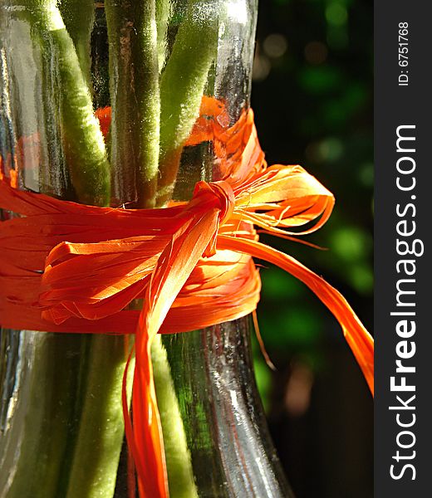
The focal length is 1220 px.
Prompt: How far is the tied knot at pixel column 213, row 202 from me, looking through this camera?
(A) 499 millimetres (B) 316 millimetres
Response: (B) 316 millimetres

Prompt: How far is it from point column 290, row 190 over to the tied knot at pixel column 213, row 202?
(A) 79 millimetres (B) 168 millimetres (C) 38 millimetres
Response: (C) 38 millimetres

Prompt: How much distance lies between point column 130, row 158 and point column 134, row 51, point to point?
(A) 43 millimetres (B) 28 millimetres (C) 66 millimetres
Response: (B) 28 millimetres

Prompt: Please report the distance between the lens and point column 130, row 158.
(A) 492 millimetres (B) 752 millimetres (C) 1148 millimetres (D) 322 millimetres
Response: (D) 322 millimetres

